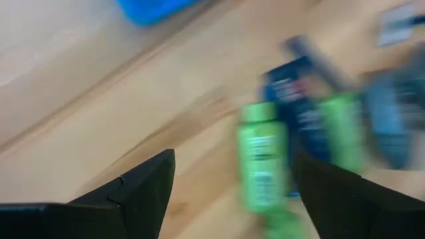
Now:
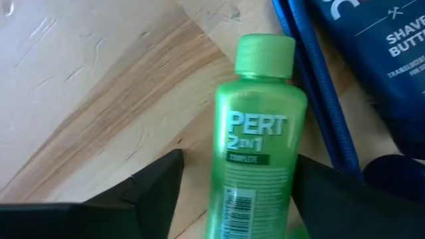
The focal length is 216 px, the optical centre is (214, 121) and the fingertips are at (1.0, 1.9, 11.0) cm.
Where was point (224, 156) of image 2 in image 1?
[249, 158]
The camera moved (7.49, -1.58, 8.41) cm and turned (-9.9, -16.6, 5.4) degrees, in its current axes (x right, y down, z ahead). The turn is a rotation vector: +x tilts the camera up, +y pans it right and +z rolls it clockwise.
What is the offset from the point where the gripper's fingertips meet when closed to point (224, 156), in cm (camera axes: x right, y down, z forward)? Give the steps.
Match in image 1: (249, 158)
Lens distortion: small
Without the rotation = (249, 158) rotated by (9.9, 16.6, -5.4) degrees = (319, 115)
Parallax in x = 319 - 224 = 95 px
Pixels from centre = 319 - 214 = 105 px
Depth = (focal length * move right - pixels from centre * move ahead) / parallax = (216 * 7.49 - 105 * 8.41) / 95 = (1617.84 - 883.05) / 95 = 734.79 / 95 = 7.7 cm
Right of the camera = (x - centre x) * depth / focal length = (224 - 214) * 7.7 / 216 = 0.4 cm
Down from the camera = (y - centre y) * depth / focal length = (156 - 121) * 7.7 / 216 = 1.2 cm
Offset = (right, down, depth) - fingertips = (0.4, 1.2, 7.7) - (1.0, 1.9, 11.0) = (-0.6, -0.7, -3.3) cm
Is that point where the fingertips would close? maybe
